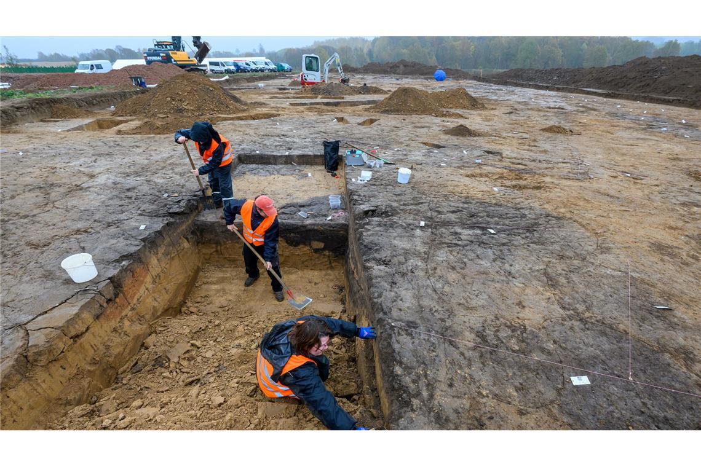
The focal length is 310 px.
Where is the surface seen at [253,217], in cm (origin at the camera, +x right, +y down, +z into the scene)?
(-113, -19, 364)

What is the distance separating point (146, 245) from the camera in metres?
3.78

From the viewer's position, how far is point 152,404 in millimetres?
2619

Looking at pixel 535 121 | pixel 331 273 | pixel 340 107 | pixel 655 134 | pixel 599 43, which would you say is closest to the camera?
pixel 331 273

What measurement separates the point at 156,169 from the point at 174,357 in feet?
13.8

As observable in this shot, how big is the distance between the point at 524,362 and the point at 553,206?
3.06 metres

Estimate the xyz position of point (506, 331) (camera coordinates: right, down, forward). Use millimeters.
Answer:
(1245, 783, 2508)

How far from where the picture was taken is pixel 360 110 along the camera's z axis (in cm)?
1272

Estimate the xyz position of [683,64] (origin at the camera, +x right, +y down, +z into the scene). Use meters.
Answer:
(19.42, -9.88, 18.31)

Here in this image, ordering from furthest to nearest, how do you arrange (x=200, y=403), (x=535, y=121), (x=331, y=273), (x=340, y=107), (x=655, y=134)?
(x=340, y=107), (x=535, y=121), (x=655, y=134), (x=331, y=273), (x=200, y=403)

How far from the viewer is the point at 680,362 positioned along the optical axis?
226 centimetres

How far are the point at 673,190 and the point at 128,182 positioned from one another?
9036 millimetres

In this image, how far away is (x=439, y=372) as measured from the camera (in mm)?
2195

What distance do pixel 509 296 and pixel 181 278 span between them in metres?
4.03

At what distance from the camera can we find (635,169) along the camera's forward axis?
6.11 metres

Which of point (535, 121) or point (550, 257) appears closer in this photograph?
point (550, 257)

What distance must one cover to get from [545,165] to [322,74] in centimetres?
2021

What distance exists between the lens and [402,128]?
30.9ft

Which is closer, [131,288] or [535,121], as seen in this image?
[131,288]

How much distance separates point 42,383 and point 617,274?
17.1ft

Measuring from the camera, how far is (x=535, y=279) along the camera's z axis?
3057mm

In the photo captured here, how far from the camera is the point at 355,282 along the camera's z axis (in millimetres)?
3791

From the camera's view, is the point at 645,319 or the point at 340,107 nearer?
the point at 645,319
